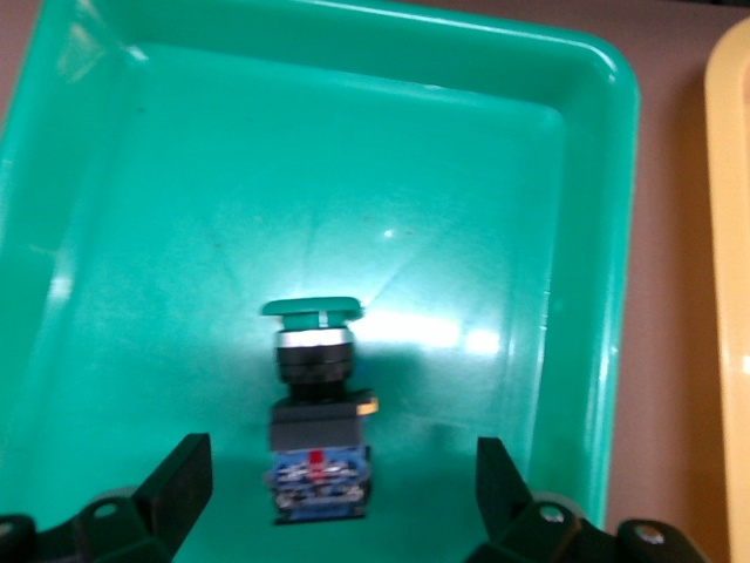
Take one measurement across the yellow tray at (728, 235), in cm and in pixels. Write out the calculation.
Real size ≈ 19.8 cm
Edges: (727, 32), (727, 533)
Size in pixels = 533 - 32 = 501 px
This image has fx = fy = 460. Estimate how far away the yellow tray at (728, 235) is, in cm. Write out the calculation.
Distance from the camera = focal length * real size / size in pixels = 460 * 19.8 / 501 = 18.2 cm
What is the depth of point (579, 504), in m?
0.16
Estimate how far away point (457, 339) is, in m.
0.19
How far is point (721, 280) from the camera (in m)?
0.17
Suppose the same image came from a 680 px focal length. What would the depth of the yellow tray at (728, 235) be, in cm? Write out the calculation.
Distance from the camera = focal length * real size / size in pixels = 680 * 19.8 / 501 = 26.9 cm
